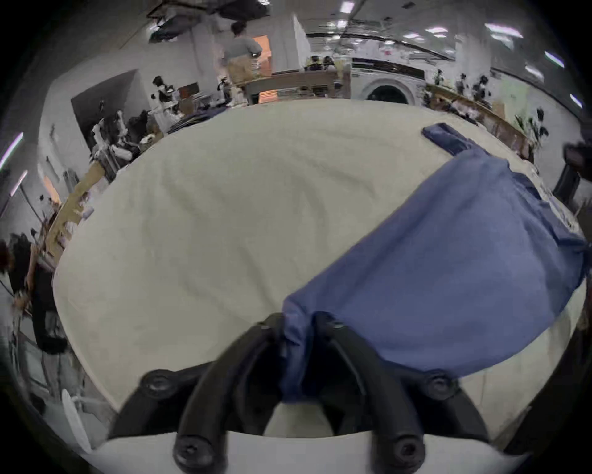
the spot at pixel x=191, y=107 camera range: 278.3 cm
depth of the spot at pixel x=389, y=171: 19.7 cm
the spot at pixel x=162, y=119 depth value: 222.3 cm
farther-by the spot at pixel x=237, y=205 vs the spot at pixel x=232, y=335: 8.0 cm
